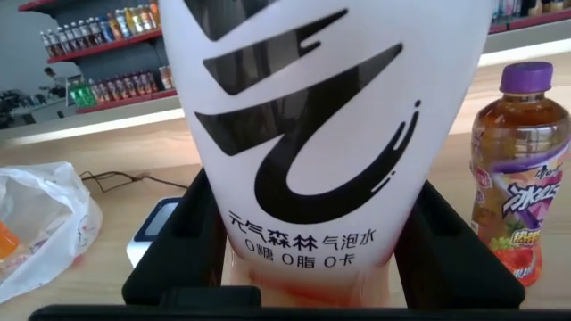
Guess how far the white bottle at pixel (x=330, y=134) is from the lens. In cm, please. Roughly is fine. The white bottle at pixel (x=330, y=134) sits about 6 cm away.
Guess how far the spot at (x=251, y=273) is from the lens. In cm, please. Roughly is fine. The spot at (x=251, y=273) sits about 9 cm away.
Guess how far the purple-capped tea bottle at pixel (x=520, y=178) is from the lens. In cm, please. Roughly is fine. The purple-capped tea bottle at pixel (x=520, y=178) sits about 21 cm away.
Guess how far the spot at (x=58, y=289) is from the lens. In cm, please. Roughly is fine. The spot at (x=58, y=289) sits about 44 cm away.
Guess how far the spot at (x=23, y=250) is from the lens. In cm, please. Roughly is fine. The spot at (x=23, y=250) sits about 55 cm away.
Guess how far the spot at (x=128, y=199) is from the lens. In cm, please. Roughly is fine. The spot at (x=128, y=199) sits about 65 cm away.
